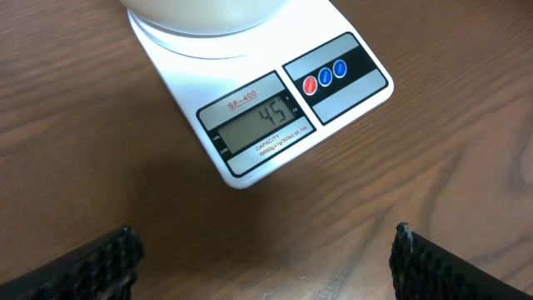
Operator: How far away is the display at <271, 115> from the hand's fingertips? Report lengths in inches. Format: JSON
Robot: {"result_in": 4.4}
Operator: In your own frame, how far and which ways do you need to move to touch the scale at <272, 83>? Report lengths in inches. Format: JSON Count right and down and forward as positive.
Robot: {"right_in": 0.1, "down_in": -1.1, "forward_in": 5.0}
